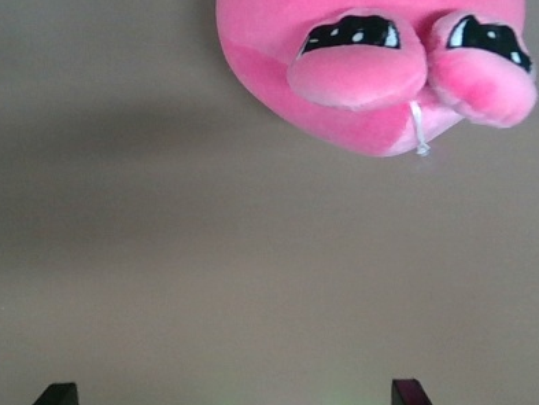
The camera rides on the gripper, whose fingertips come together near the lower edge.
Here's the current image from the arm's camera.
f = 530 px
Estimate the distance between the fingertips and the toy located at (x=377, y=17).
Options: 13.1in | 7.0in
7.0in
